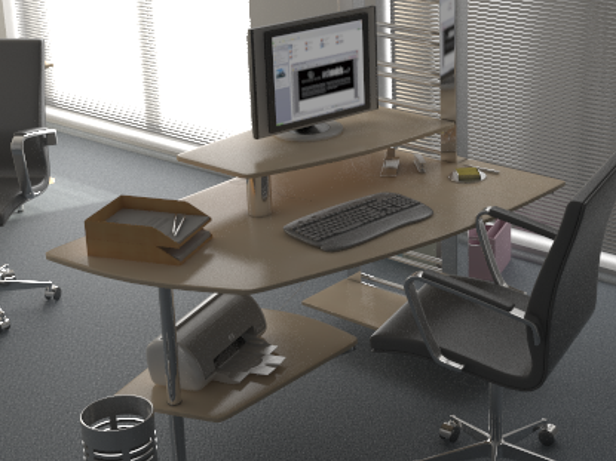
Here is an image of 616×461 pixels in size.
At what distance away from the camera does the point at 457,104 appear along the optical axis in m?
4.63

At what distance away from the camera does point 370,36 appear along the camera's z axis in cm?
456

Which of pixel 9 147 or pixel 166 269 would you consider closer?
pixel 166 269

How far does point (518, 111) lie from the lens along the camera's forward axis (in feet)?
18.3

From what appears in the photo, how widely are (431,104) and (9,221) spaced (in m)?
2.09

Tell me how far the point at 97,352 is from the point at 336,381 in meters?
0.95

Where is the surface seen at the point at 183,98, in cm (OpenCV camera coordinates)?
(-66, -70, 703)

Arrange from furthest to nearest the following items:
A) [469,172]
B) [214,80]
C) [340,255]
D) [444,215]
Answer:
1. [214,80]
2. [469,172]
3. [444,215]
4. [340,255]

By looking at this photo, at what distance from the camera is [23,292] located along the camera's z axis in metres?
5.64

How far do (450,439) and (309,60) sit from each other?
1343 mm

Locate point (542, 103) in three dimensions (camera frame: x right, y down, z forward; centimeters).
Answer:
(99, -54, 549)

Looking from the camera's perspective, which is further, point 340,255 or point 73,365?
point 73,365

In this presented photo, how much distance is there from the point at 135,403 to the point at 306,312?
4.66 ft

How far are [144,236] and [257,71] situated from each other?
2.36ft

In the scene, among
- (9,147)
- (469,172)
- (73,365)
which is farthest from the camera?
(9,147)

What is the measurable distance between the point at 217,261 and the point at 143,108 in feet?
11.3

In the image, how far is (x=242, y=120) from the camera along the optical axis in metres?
6.80

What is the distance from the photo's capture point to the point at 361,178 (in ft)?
15.1

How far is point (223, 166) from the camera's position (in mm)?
4298

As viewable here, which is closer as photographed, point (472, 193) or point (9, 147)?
point (472, 193)

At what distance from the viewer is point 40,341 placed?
5205 millimetres

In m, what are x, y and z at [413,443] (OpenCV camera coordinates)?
(0.35, 0.70, 4.36)

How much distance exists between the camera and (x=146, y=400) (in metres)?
3.98
